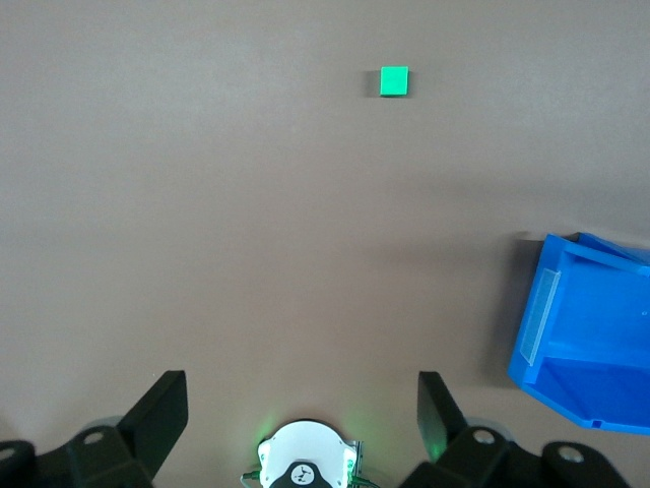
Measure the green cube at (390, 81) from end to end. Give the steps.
Real size ≈ 3.7 cm
Opposite edges: (380, 81), (407, 81)
Size in pixels = 407 - 380 = 27 px
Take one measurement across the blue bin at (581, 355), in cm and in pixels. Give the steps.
Real size ≈ 27.7 cm
Opposite edges: (579, 236), (579, 424)
Size in pixels = 424 - 236 = 188 px
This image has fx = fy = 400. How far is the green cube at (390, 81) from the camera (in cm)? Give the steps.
Distance = focal length × real size / size in pixels = 400 × 3.7 / 27 = 54.8 cm
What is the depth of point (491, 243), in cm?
62.1
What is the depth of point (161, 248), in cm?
65.6
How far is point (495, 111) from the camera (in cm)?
56.5
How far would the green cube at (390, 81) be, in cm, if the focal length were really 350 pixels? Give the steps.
Distance = focal length × real size / size in pixels = 350 × 3.7 / 27 = 48.0 cm
